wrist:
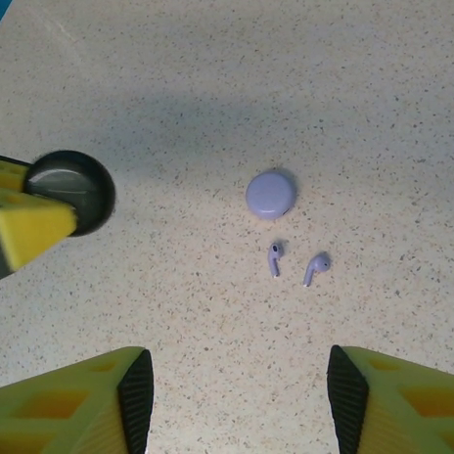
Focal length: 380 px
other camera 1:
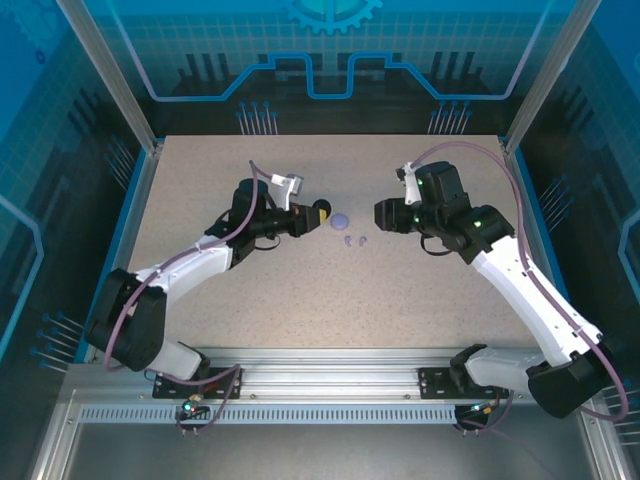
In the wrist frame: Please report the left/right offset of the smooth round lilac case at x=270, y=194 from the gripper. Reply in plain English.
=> In the left-right direction, the smooth round lilac case at x=270, y=194 is displaced from the claw by 0.033 metres right.
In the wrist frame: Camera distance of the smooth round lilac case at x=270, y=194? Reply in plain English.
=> The depth at the smooth round lilac case at x=270, y=194 is 0.376 metres.
